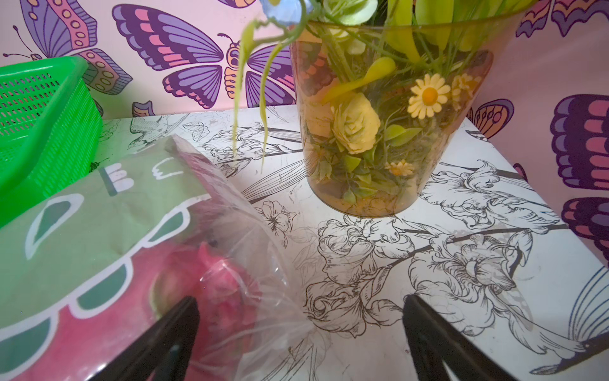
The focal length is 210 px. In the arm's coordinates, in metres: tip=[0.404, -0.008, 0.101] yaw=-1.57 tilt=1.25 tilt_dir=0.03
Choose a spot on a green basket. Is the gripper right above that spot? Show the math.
Green basket: pixel (49, 115)
Where the gripper would land: (309, 352)
Offset right in the image ≈ -0.275 m
Offset up in the image ≈ 0.182 m
Image right, in the arm's axes = (cos(yaw), sin(yaw)) = (cos(-1.57), sin(-1.57)) = (0.001, -1.000)
Image up, in the arm's axes = (-sin(yaw), cos(yaw)) = (1.000, 0.001)
Move = offset right × image right + offset up × image up = -0.275 × (0.001, -1.000) + 0.182 × (1.000, 0.001) = (0.182, 0.275) m
Goal = tip + move = (0.404, -0.008) + (0.182, 0.275) = (0.586, 0.267) m
Length of the move = √(0.182² + 0.275²) = 0.330 m
Lined up (within 0.02 m)? 0.330 ≥ 0.02, so no
